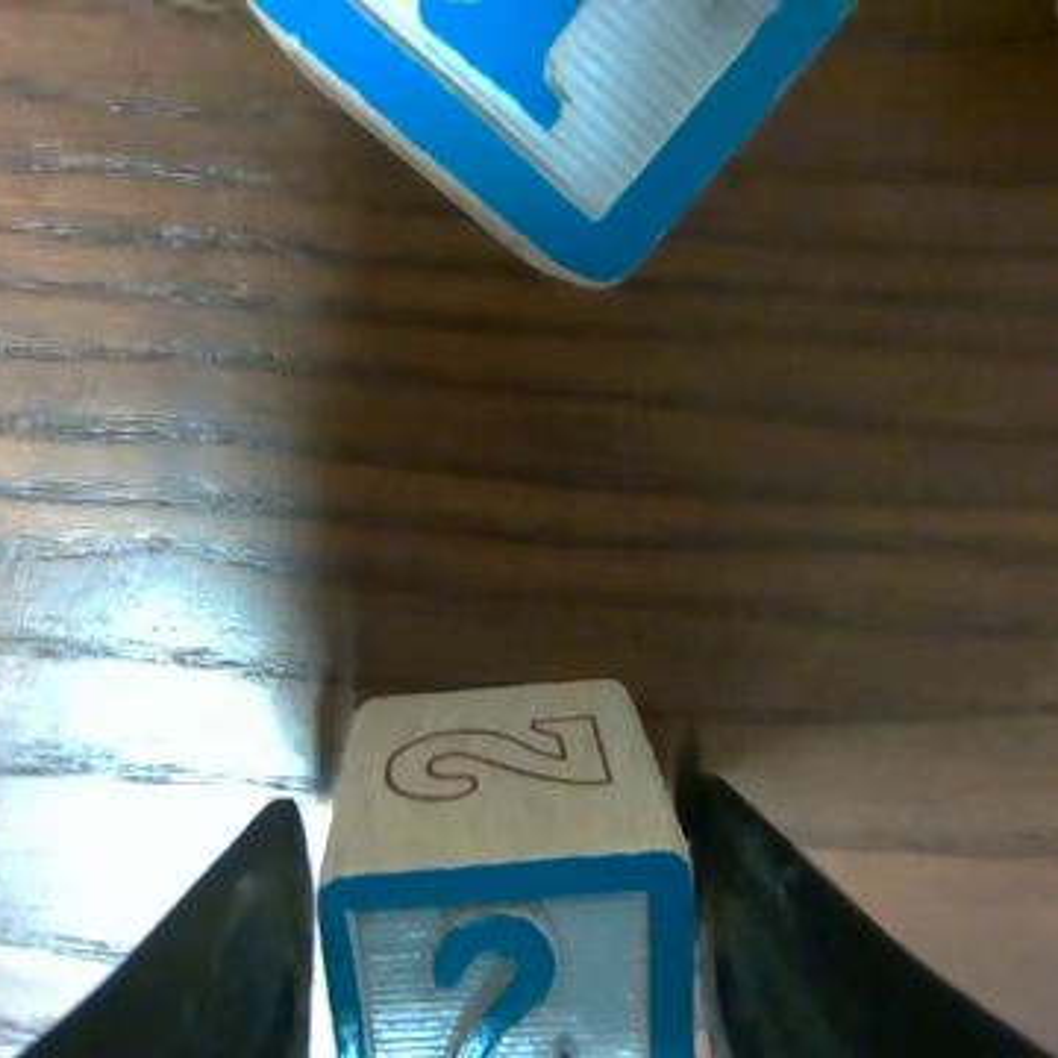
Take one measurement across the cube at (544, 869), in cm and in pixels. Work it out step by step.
True span ~ 2.8 cm
Opposite edges: (324, 869), (689, 869)
Span in the image = 689 - 324 = 365 px
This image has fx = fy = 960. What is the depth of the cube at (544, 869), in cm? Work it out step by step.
Depth = focal length * true span / span in the image = 960 * 2.8 / 365 = 7.4 cm
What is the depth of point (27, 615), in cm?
9.9
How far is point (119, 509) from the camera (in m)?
0.096
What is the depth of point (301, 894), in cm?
8.2
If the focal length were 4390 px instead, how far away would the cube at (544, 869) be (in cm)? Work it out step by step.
Depth = focal length * true span / span in the image = 4390 * 2.8 / 365 = 33.7 cm
